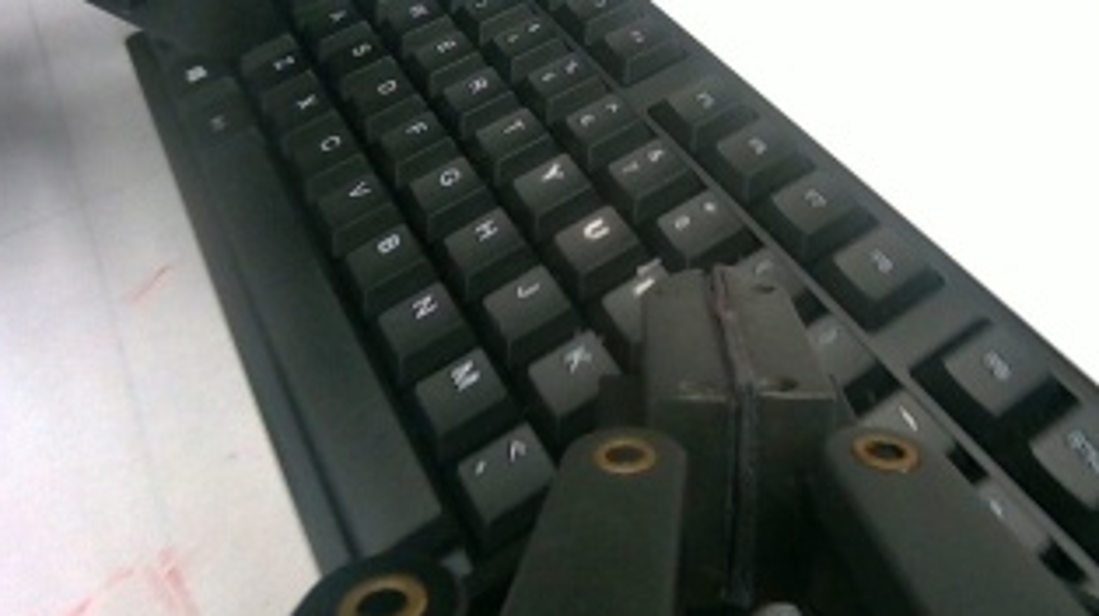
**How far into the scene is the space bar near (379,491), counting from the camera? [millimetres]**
About 131 millimetres.

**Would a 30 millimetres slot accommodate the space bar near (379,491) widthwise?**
Yes.

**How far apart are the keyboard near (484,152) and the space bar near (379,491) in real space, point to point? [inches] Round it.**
About 3 inches.

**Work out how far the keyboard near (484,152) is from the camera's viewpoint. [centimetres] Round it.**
About 17 centimetres.

